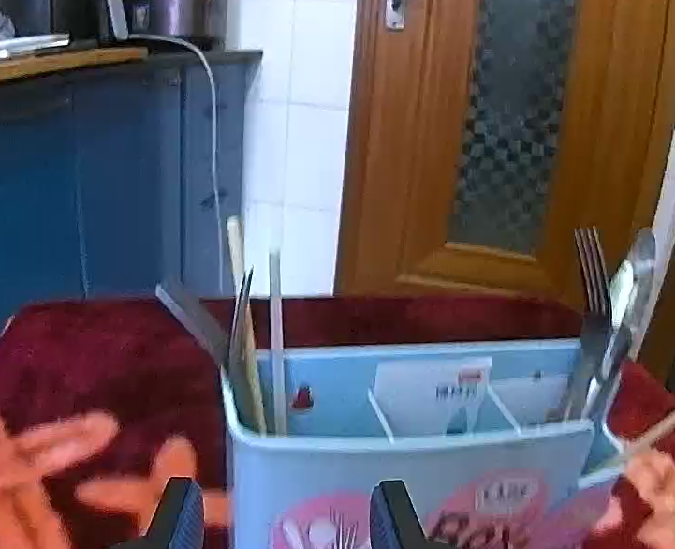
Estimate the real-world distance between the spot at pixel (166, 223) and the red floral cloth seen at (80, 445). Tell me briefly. Straight line: 0.97 meters.
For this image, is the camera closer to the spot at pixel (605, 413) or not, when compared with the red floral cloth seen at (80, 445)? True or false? True
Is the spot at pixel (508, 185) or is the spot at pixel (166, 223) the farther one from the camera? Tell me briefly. Probably the spot at pixel (508, 185).
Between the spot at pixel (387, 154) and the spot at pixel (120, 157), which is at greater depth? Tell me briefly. The spot at pixel (387, 154), it's more distant.
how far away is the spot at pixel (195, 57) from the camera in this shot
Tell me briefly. 1.16 meters, roughly.
